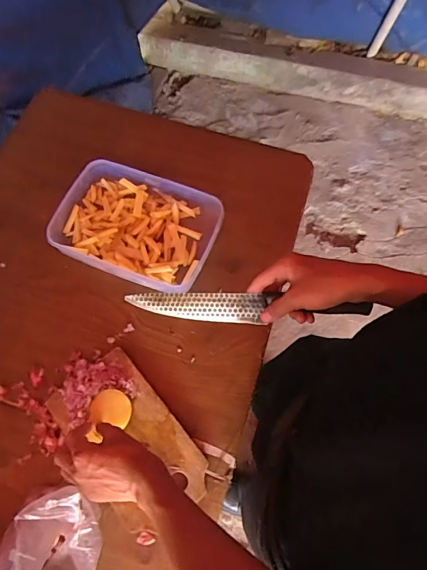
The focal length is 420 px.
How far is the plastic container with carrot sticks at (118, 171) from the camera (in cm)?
74.0
